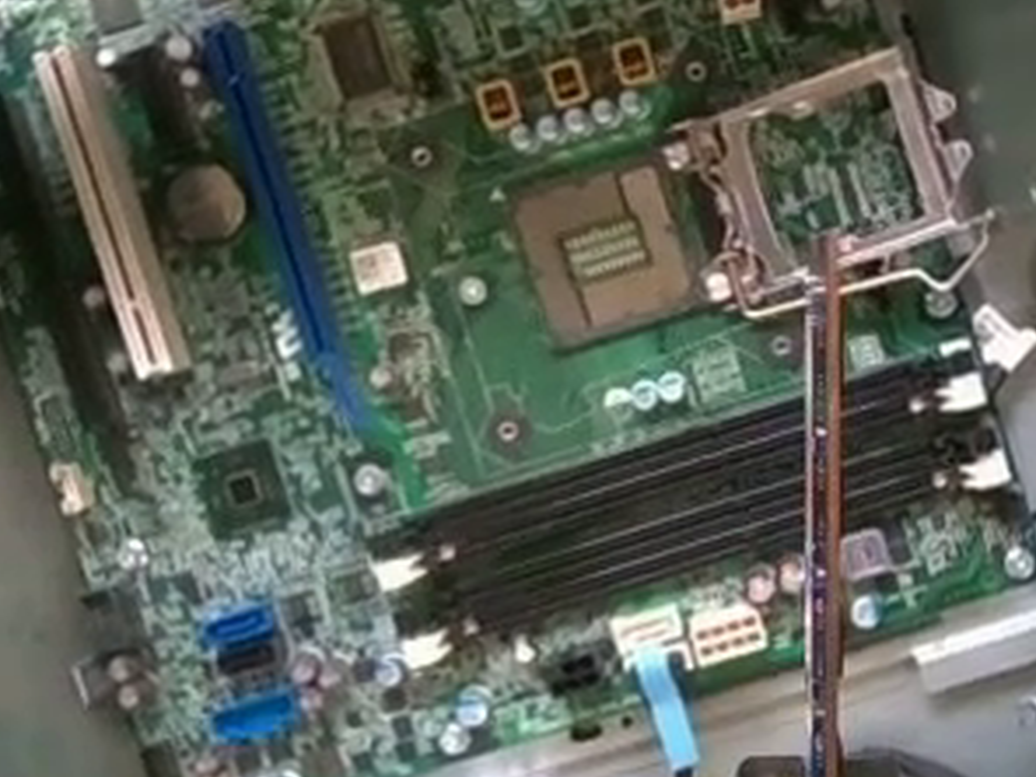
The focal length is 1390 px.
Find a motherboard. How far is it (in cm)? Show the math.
Pixel: (390, 292)
Edge pixels: (31, 408), (955, 150)
Span in the image = √((955 − 31)² + (408 − 150)²) = 959 px
Actual span ≈ 24.9 cm
Distance = focal length × actual span / span in the image = 1390 × 24.9 / 959 = 36.1 cm
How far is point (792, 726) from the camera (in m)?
0.38
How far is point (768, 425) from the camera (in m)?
0.36
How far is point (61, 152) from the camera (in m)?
0.36
